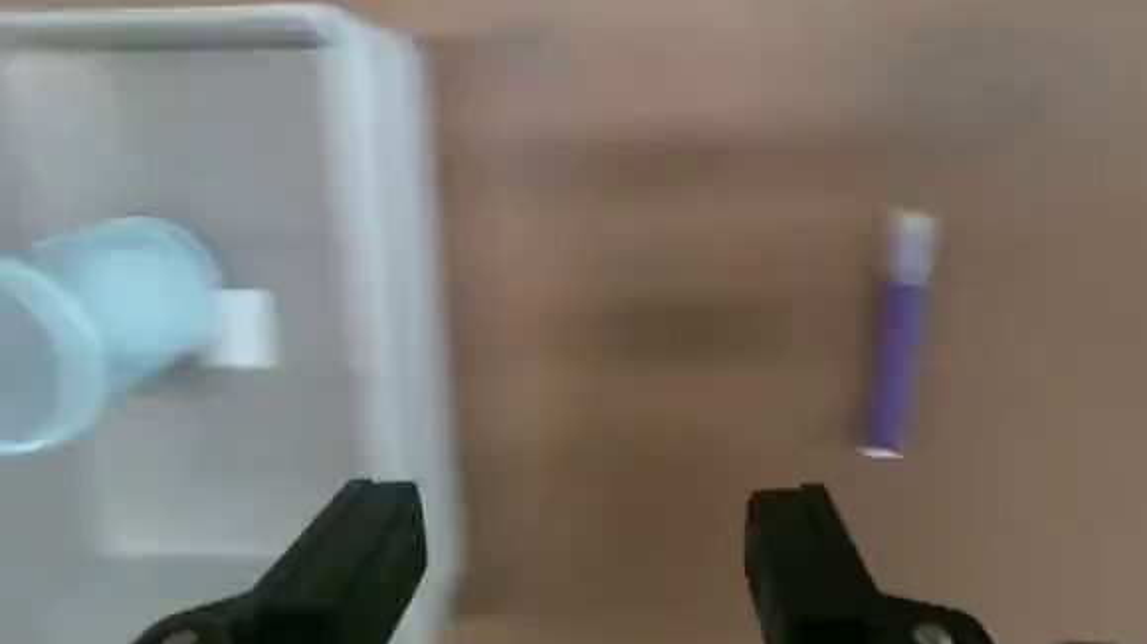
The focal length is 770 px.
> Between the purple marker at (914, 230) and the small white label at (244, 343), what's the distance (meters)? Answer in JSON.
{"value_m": 0.360}
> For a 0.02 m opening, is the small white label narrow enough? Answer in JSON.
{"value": false}
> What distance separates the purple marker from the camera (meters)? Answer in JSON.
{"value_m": 0.379}
